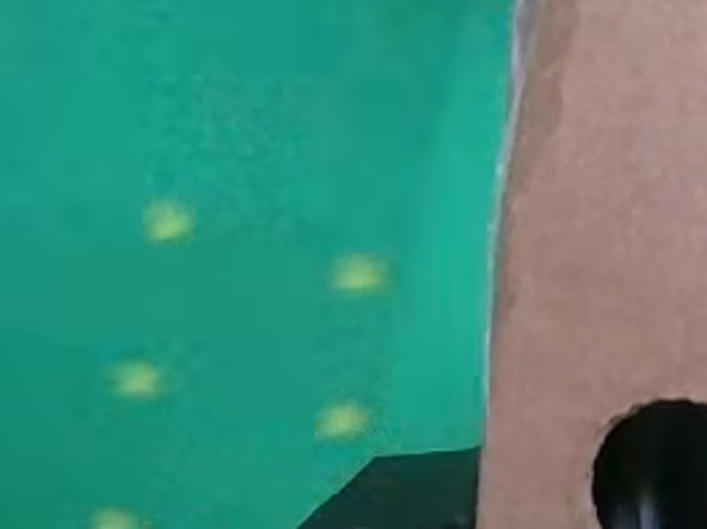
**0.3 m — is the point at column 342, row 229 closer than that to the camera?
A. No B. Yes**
A.

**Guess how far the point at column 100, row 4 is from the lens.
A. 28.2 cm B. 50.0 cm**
B.

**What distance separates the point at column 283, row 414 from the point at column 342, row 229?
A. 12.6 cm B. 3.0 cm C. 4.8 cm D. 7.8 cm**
D.

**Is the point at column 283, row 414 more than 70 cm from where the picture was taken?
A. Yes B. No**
B.

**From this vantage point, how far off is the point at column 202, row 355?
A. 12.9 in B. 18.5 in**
B.

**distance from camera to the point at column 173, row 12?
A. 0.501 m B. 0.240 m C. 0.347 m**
A.

